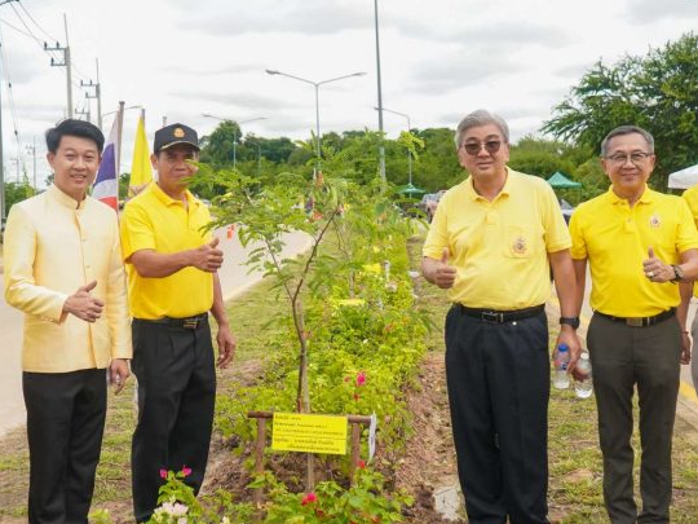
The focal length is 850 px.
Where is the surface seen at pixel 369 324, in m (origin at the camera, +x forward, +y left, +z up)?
(7.75, -0.18, -0.56)

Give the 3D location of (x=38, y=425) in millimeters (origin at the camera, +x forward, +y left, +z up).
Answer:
(3691, 1344, -704)

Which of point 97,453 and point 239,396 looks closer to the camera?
point 97,453

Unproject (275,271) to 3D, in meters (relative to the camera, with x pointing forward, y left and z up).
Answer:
(4.11, 0.35, -0.04)

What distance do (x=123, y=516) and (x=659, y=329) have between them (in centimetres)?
296

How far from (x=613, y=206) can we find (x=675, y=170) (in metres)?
27.6

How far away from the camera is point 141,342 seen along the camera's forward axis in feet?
13.2

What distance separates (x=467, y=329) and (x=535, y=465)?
726 mm

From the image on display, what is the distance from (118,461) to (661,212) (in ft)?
12.2

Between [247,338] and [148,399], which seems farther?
[247,338]

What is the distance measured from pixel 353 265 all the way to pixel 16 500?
2615 mm

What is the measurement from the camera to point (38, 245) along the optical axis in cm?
369

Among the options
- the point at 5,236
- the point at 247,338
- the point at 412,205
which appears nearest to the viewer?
the point at 5,236

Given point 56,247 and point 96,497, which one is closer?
point 56,247

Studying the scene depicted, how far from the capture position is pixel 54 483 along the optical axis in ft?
12.3

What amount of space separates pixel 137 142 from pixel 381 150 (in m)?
3.82

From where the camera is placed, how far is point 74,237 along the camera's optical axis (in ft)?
12.4

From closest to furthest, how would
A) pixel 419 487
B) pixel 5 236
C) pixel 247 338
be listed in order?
pixel 5 236
pixel 419 487
pixel 247 338

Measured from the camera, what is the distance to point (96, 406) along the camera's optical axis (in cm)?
387

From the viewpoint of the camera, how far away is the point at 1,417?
703cm

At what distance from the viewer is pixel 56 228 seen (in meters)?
3.73

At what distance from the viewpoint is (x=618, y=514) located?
4.13 metres

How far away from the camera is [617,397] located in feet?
13.5
